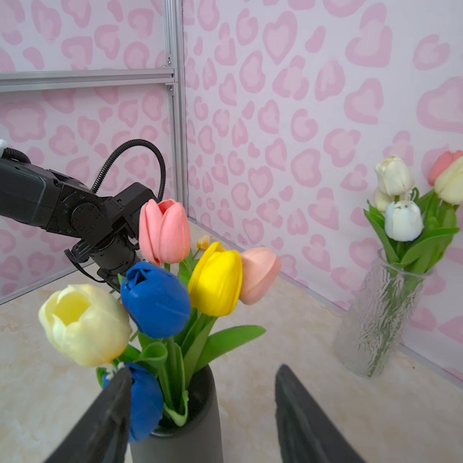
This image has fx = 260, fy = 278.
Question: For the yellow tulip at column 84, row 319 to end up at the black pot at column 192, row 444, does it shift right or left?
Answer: right

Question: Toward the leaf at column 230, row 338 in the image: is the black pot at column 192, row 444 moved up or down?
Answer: up

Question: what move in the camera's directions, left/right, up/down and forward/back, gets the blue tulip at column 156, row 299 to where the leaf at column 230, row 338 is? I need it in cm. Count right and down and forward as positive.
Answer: [4.4, 4.4, 7.0]

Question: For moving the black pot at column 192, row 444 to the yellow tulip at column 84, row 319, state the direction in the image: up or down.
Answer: up

